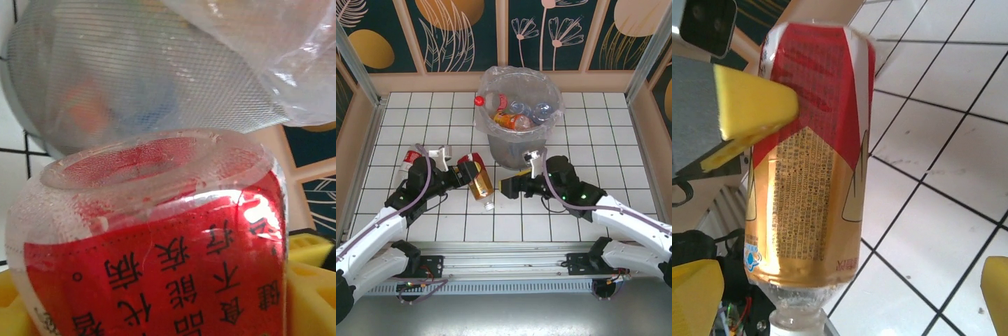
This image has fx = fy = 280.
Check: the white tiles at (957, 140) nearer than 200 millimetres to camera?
no
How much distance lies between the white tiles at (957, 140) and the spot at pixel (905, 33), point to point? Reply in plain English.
Just about 256 millimetres.
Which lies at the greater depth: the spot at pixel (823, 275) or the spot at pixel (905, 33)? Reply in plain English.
The spot at pixel (905, 33), it's more distant.
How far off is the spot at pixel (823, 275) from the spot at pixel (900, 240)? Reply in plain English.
approx 190 millimetres
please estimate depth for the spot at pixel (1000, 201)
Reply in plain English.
It's about 261 millimetres away.
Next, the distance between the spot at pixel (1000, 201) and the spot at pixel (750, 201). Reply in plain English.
I'd say 232 millimetres.
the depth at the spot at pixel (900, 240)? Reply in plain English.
Looks like 313 millimetres.
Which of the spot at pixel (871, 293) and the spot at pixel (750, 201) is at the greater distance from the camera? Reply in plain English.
The spot at pixel (871, 293) is the more distant one.
